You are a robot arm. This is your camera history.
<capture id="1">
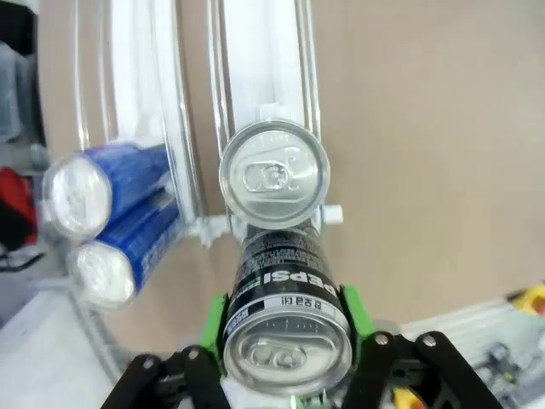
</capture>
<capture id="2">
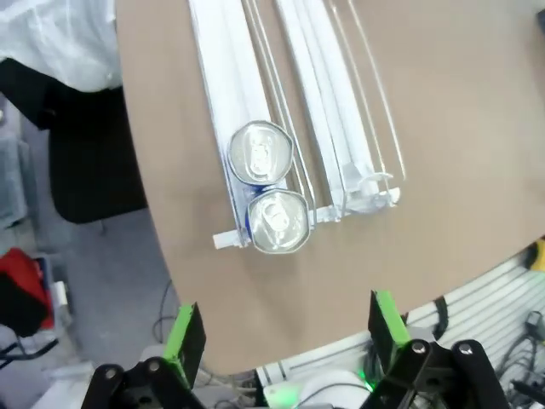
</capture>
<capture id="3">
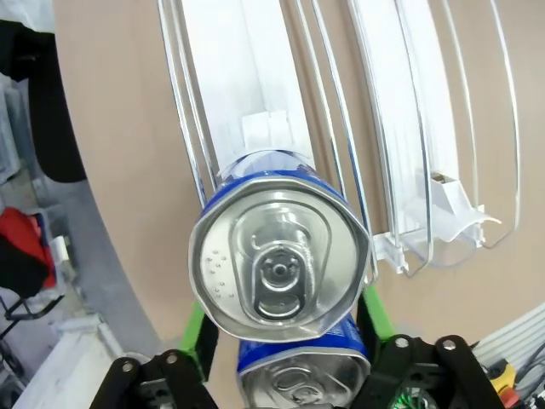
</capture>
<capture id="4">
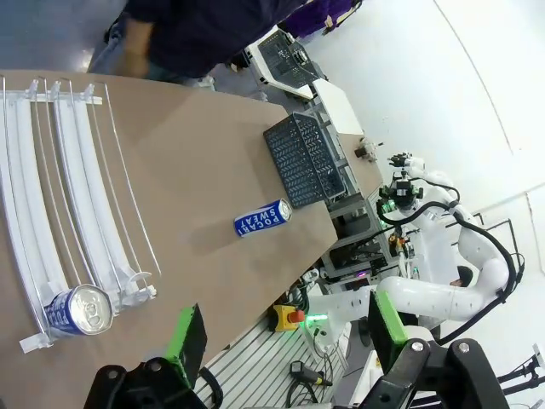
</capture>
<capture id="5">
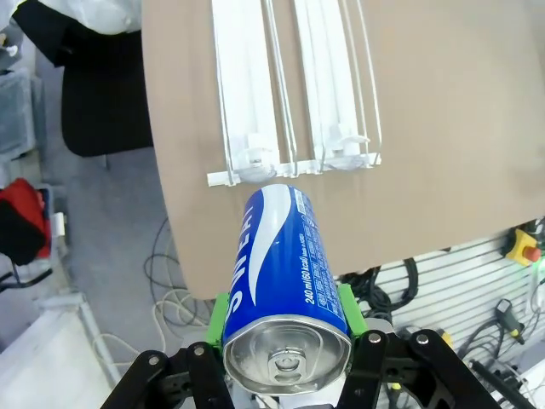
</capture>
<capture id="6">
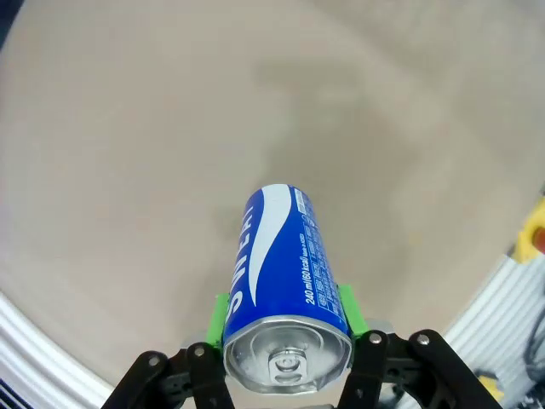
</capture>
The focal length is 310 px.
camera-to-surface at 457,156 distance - 23.5 cm
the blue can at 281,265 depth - 12.7 cm
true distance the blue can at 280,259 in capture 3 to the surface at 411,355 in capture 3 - 5.7 cm
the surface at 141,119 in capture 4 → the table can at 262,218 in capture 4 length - 33.9 cm
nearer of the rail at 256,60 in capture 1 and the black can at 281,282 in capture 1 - the black can
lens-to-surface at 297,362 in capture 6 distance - 11.3 cm
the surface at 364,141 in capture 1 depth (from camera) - 28.9 cm
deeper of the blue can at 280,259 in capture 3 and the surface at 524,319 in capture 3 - the surface at 524,319 in capture 3
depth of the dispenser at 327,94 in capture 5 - 40.2 cm
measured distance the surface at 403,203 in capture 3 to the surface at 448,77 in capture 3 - 11.0 cm
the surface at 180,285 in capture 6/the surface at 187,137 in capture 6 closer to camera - the surface at 187,137 in capture 6
